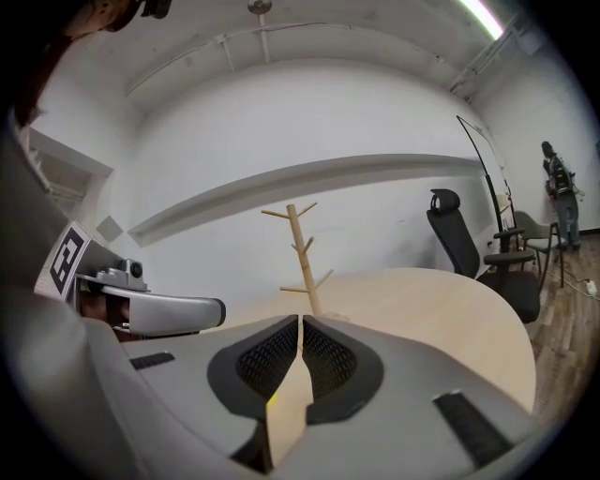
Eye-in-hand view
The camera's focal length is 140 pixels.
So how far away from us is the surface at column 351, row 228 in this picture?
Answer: 97.3 cm.
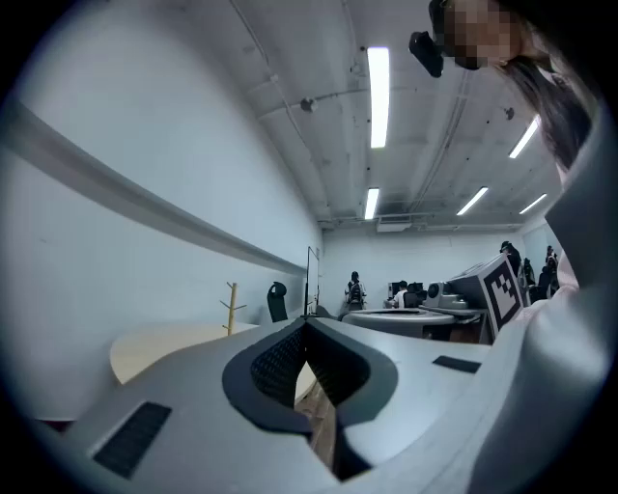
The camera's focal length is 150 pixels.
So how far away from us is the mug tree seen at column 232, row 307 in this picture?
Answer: 61.1 cm.
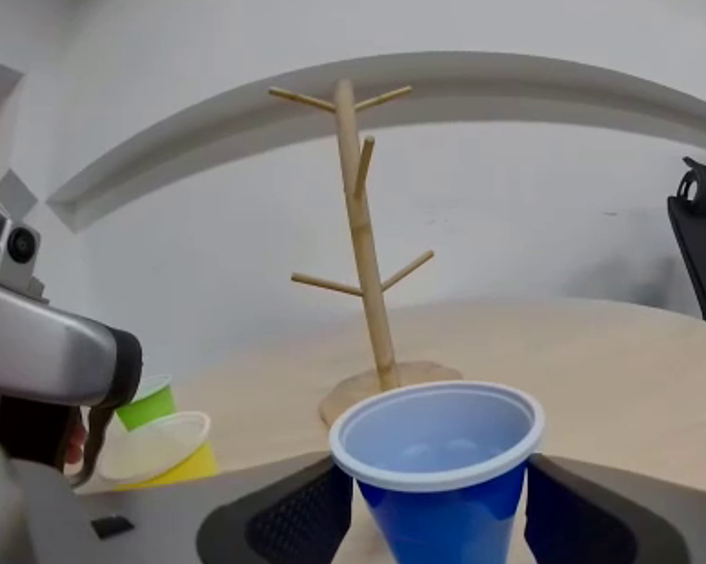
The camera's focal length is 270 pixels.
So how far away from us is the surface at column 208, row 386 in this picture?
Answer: 47.1 cm.
